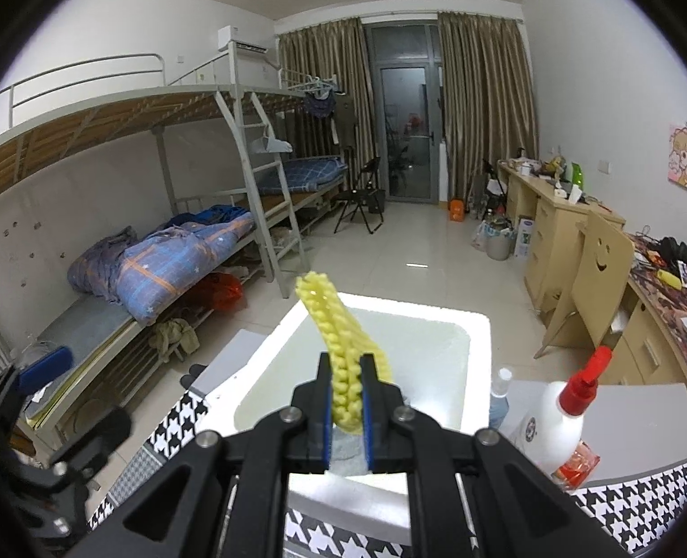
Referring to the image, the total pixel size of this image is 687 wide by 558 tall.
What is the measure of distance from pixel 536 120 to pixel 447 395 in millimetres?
3675

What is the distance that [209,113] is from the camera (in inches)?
77.21

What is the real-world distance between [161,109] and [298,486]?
2.05m

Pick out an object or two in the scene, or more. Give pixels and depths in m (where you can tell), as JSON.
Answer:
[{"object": "yellow foam mesh sleeve", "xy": [341, 339]}, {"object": "white styrofoam box", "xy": [478, 344], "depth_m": 0.189}]

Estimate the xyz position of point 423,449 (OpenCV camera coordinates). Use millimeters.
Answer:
(21, 45, 60)

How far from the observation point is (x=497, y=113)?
2506 millimetres

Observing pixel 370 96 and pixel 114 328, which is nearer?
pixel 114 328

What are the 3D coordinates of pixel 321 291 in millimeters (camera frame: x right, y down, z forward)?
(-10, 6, 125)

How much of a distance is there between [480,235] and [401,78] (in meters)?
2.38

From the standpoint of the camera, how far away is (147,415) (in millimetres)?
1049

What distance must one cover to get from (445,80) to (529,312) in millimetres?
2810

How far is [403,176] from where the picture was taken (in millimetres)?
3544

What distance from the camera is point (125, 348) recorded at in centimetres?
128.2

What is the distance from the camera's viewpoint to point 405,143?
3.30 metres

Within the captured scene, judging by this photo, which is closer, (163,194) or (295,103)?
(163,194)

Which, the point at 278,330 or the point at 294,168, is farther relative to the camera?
the point at 294,168

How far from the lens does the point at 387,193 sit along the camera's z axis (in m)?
3.74

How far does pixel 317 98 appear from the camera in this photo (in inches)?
89.71
